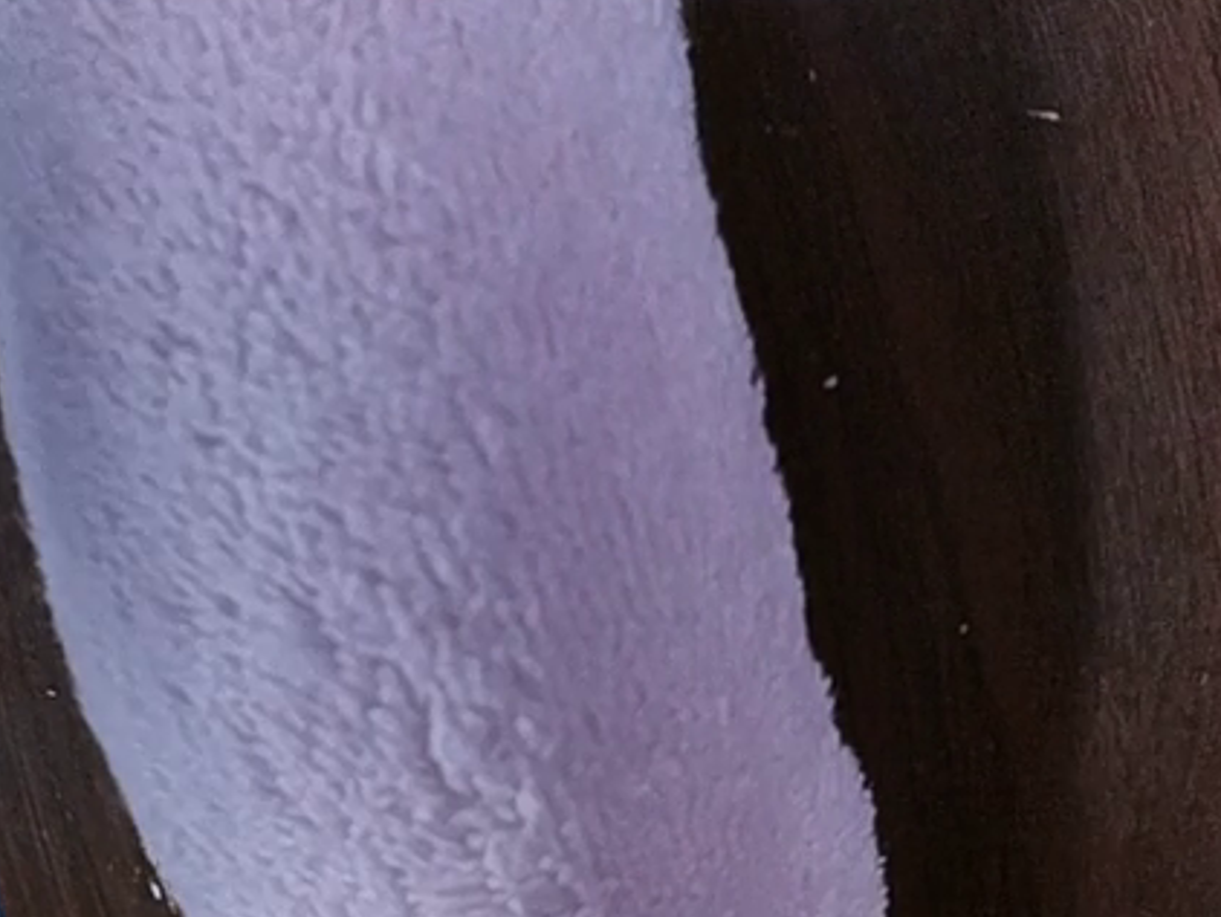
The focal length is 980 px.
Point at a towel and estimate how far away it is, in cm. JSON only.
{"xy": [403, 498], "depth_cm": 5.4}
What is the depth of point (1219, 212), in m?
0.067
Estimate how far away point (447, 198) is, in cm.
5.3
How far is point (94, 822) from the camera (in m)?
0.193
